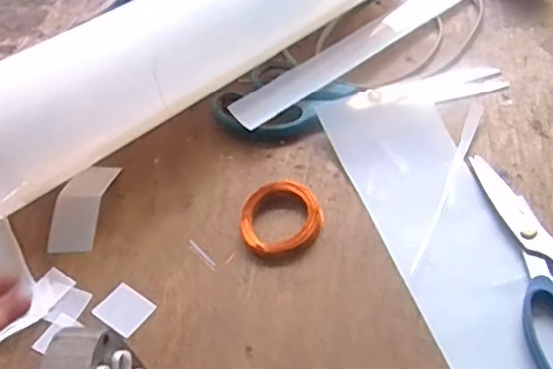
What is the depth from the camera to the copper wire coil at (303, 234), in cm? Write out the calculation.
Opposite edges: (239, 219), (323, 219)
Real size parallel to the image plane ≈ 5.8 cm
Size in the image = 323 − 239 = 84 px
Focal length ≈ 610 px
Depth = focal length × real size / size in the image = 610 × 5.8 / 84 = 42.1 cm
